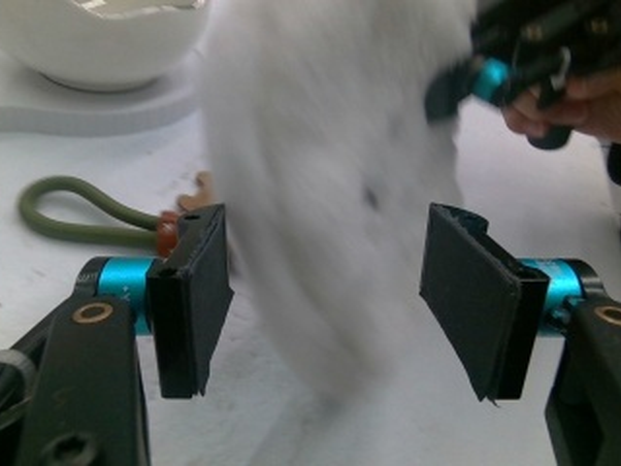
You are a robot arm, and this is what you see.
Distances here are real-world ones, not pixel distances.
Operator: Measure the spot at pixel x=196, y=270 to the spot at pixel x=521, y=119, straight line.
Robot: 8.6 inches
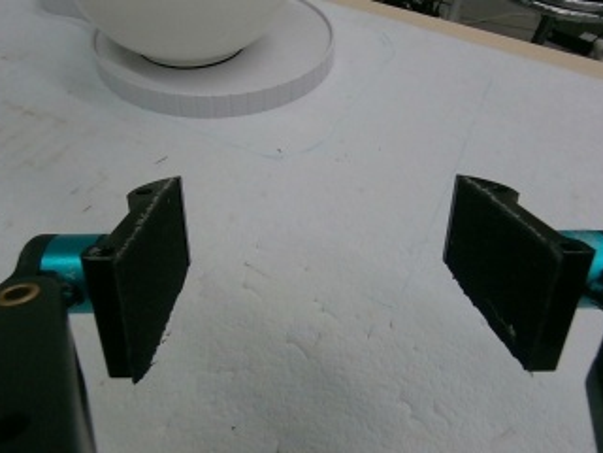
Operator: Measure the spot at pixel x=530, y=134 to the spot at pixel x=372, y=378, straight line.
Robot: 7.3 inches
